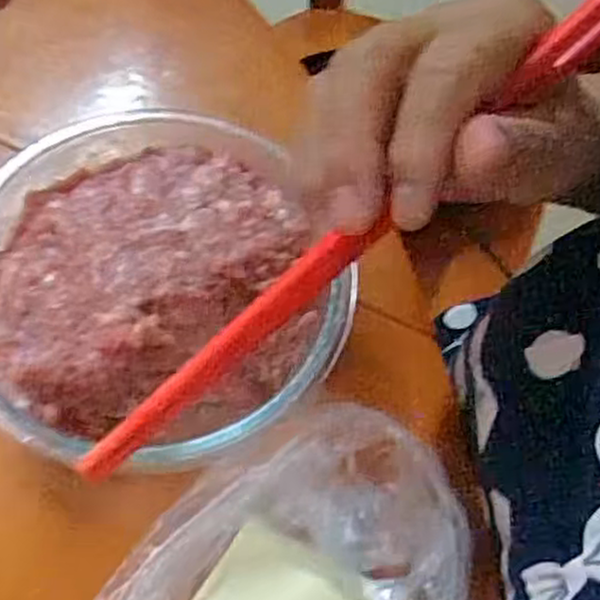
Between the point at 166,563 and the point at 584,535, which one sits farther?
the point at 166,563

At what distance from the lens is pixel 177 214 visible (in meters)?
0.324

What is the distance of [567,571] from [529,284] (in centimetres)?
10.7

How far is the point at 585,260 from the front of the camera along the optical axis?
0.287 metres

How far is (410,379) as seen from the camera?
14.69 inches

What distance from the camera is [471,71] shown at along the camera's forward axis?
20.8 centimetres

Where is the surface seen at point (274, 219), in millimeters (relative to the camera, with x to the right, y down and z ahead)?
(-12, -36, 326)

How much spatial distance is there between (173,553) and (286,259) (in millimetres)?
132

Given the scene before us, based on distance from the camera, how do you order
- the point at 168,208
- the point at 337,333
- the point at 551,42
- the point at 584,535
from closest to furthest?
the point at 551,42, the point at 584,535, the point at 337,333, the point at 168,208

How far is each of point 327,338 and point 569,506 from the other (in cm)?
10.3

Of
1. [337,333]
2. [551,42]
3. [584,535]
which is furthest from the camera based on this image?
[337,333]

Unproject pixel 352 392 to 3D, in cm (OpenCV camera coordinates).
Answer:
(2.6, 4.7, 37.5)

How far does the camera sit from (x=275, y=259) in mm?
321

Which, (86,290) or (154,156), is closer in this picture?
(86,290)

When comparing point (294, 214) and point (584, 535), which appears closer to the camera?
point (584, 535)

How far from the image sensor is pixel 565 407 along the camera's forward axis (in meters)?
0.267

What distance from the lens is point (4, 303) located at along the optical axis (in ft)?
0.994

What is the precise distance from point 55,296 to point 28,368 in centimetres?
3.2

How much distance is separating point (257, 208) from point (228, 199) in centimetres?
1.4

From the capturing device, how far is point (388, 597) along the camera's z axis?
0.295 meters

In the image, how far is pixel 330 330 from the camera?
11.46 inches

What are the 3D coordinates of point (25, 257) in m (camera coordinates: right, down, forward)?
(-0.121, -0.019, 0.314)

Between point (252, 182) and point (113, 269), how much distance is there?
0.076 m
